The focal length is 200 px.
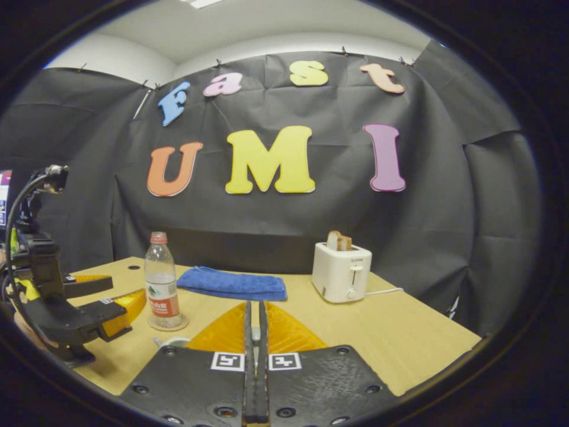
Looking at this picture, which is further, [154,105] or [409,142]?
[154,105]

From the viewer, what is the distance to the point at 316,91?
28.37 inches

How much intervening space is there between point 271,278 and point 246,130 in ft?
2.274

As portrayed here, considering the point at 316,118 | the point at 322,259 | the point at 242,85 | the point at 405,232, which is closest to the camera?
the point at 322,259

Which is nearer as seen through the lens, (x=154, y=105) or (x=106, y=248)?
(x=106, y=248)

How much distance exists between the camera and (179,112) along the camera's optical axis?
2.708 ft

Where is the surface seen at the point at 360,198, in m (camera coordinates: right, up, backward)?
(0.282, 0.063, -0.659)

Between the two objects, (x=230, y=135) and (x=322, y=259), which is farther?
(x=230, y=135)

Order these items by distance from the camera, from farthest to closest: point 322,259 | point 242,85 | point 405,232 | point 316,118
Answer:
point 242,85 → point 316,118 → point 405,232 → point 322,259

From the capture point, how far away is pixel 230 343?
74 millimetres

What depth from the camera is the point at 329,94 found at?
2.323ft

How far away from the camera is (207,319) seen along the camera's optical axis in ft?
1.122

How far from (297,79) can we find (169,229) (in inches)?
41.18

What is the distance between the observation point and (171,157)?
785mm

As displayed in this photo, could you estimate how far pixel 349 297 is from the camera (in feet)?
1.470

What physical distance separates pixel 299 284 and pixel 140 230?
0.803 metres

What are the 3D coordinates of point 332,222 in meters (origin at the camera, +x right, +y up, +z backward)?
(0.176, -0.035, -0.679)

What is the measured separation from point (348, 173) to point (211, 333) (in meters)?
0.690

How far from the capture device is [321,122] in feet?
2.303

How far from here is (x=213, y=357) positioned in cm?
5.5

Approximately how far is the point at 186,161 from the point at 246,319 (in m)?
0.865

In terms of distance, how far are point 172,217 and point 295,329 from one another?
2.667 feet

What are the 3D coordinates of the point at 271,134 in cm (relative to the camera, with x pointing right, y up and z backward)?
(-4.4, 37.6, -73.2)
